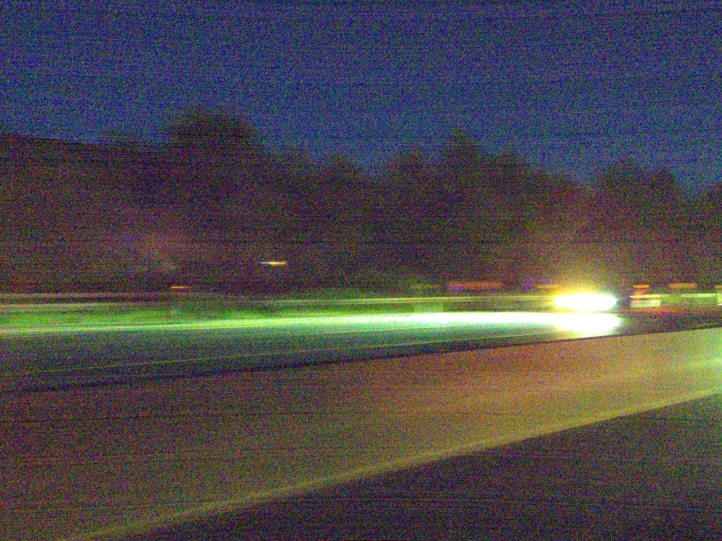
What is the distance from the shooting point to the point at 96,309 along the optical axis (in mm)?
19072

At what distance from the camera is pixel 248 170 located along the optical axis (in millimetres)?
28678

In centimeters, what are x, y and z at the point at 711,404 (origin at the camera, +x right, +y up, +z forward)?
(413, -151, 502)

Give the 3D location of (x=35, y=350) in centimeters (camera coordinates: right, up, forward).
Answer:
(-668, -160, 947)

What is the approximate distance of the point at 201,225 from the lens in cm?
2629

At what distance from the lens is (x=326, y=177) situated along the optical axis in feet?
117

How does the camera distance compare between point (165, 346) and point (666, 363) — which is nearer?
point (666, 363)

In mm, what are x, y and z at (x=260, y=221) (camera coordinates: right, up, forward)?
(-6027, 2875, 27221)

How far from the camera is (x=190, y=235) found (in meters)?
25.1

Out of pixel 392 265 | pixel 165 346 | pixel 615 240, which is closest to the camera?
pixel 165 346

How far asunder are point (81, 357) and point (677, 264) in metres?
55.2

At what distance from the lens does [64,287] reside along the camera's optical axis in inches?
830

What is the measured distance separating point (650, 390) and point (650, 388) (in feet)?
0.09

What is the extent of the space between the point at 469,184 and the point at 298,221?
16323mm

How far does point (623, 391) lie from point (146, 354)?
8.24 m

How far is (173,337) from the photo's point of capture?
11878 millimetres

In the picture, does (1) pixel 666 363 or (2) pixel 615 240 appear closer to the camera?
(1) pixel 666 363

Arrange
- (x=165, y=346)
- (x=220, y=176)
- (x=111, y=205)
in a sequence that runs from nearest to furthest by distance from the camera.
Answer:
1. (x=165, y=346)
2. (x=111, y=205)
3. (x=220, y=176)

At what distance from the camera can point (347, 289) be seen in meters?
24.9

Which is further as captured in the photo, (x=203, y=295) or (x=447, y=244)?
(x=447, y=244)

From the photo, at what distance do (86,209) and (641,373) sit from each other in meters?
25.0

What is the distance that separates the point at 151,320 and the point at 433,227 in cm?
2253

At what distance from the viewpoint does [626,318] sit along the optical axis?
17.7 metres
